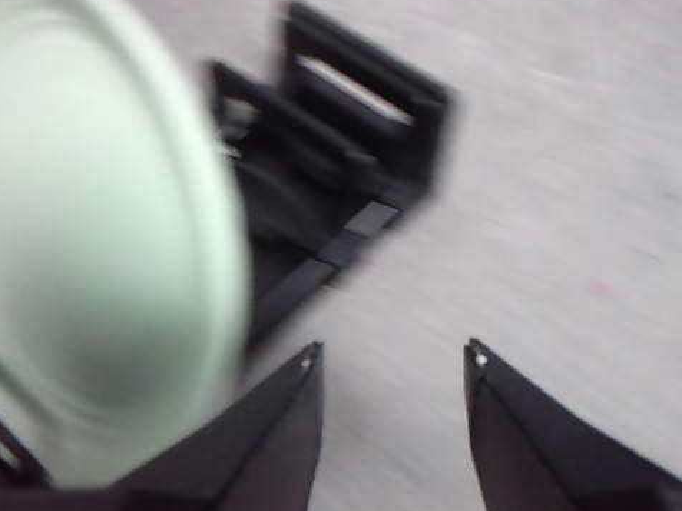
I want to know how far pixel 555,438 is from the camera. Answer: Close to 8.9 cm.
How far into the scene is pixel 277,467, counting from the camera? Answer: Around 9.9 cm.
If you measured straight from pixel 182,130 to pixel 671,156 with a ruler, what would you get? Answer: My estimate is 33.1 cm.
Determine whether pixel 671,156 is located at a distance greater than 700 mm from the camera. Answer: no
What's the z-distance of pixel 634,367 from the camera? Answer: Pixel 634,367 sits about 32.2 cm away.
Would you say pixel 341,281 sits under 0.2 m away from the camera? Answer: no
